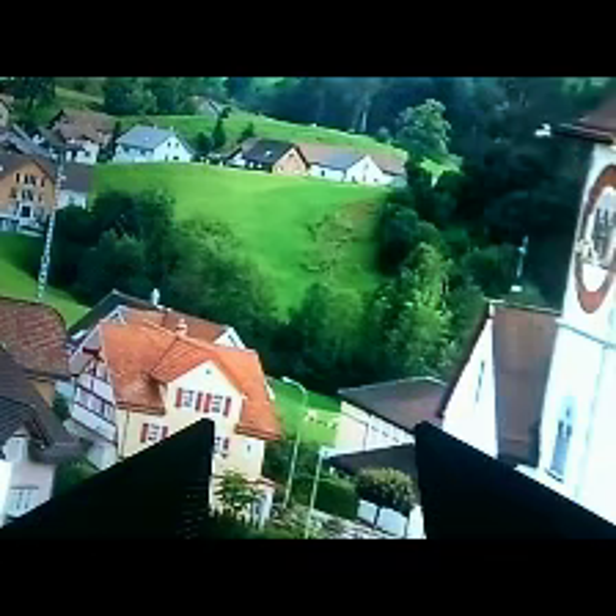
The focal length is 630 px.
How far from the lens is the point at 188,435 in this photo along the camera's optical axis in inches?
5.89

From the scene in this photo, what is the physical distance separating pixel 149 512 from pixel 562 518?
0.073 m

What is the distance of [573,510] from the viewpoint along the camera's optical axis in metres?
0.112

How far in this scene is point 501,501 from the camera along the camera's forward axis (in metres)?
0.115

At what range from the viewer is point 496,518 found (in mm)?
115

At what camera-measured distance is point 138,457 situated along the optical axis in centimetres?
13.5

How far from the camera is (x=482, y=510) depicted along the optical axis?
0.395 feet

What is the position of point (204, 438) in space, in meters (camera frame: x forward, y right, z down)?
(0.155, -0.016, 0.024)

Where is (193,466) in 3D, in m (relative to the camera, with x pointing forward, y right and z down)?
(0.145, -0.017, 0.029)

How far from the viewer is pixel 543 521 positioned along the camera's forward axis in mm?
106

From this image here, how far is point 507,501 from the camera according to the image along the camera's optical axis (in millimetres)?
115

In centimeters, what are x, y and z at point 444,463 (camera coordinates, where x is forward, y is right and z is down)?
(14.1, 3.9, 2.7)

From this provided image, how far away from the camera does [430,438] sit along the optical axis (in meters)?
0.152
